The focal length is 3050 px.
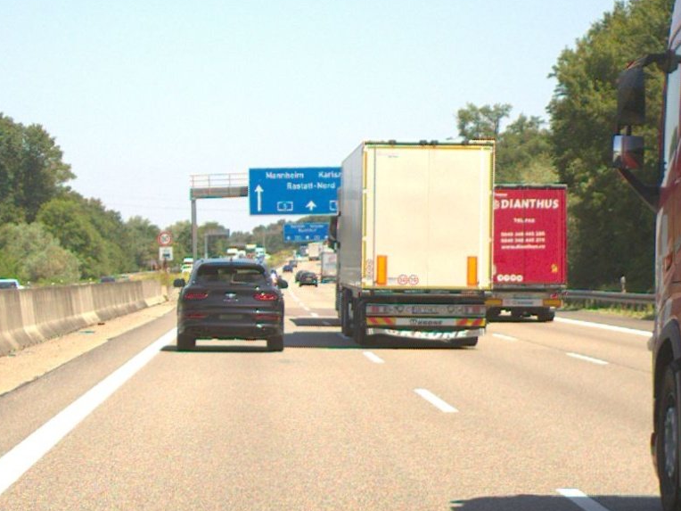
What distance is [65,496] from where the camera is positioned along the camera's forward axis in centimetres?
1949

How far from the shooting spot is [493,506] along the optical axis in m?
19.1

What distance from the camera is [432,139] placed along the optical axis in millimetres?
58161

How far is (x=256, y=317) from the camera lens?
54.3m

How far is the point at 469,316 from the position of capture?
58.3m

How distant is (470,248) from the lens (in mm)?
58153

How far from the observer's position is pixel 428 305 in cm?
5841

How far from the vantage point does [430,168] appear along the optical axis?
58121 mm
